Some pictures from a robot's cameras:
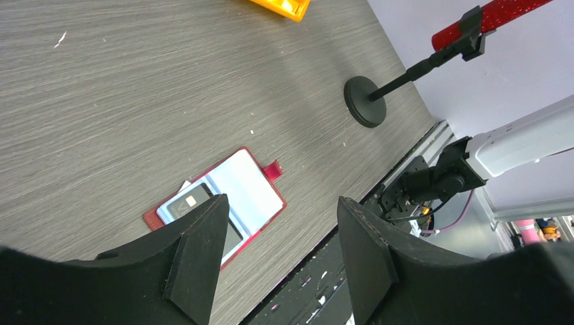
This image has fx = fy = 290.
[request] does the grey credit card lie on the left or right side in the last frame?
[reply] Left
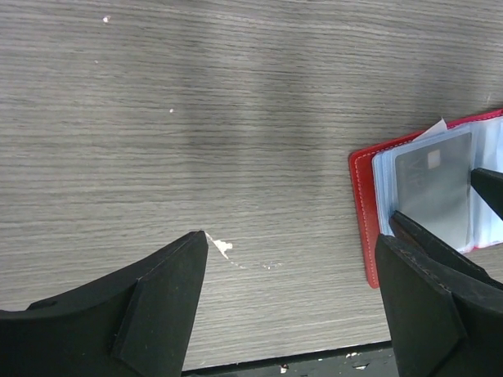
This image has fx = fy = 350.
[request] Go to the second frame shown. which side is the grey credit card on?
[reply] Right
